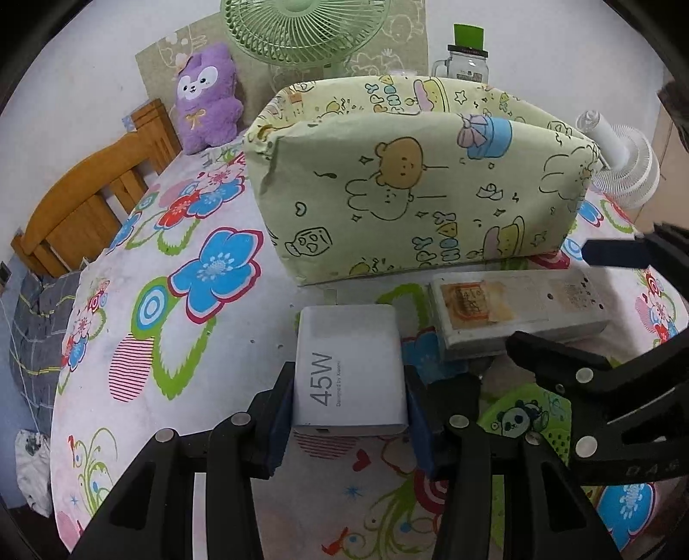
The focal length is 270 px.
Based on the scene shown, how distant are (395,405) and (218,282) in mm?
150

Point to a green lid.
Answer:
(469, 36)

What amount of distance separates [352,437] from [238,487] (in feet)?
0.241

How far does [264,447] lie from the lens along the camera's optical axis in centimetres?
6.7

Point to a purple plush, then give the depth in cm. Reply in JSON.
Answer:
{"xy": [206, 99], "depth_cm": 30.7}

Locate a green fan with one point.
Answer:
(301, 30)

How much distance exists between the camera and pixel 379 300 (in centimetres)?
15.3

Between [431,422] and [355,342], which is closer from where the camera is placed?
[431,422]

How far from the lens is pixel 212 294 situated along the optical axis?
0.564 feet

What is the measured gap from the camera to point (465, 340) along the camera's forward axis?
11.2cm

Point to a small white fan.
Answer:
(624, 168)

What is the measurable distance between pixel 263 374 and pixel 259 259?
3.46 inches

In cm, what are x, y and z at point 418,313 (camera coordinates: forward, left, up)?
(14.6, -4.0, -0.7)

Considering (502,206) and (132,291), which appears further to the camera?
(132,291)

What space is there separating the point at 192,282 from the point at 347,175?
15.1 cm

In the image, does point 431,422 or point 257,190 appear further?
point 257,190

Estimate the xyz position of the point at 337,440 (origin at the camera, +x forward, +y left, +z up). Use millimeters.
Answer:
(113, 5, -66)

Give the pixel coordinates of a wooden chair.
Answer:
(86, 206)

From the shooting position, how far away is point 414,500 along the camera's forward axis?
3.62 inches

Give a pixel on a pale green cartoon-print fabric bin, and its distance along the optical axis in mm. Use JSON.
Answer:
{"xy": [409, 194], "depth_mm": 109}

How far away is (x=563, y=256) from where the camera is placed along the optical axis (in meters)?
0.159

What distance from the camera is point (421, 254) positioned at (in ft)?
0.476

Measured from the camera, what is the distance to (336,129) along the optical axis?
3.20 inches
